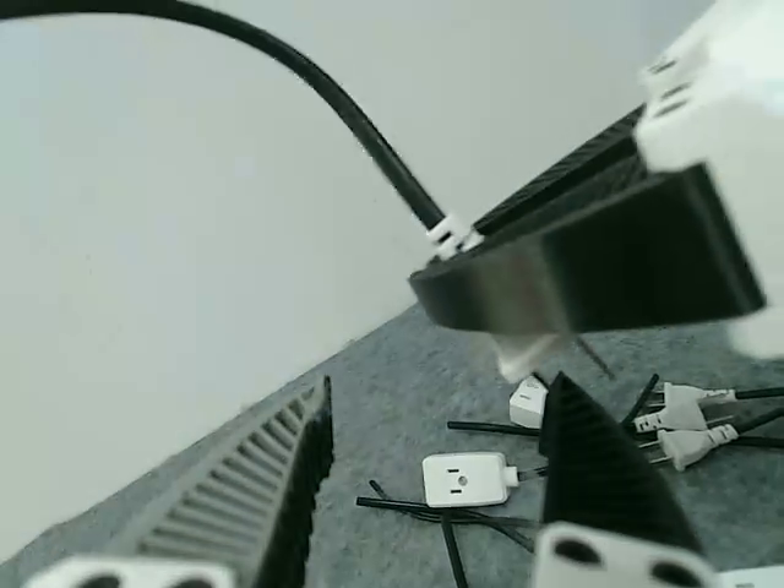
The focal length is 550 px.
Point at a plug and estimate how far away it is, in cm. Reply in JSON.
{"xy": [478, 478], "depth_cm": 33.0}
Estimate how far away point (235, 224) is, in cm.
48.6
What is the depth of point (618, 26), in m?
0.668
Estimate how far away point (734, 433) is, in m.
0.311
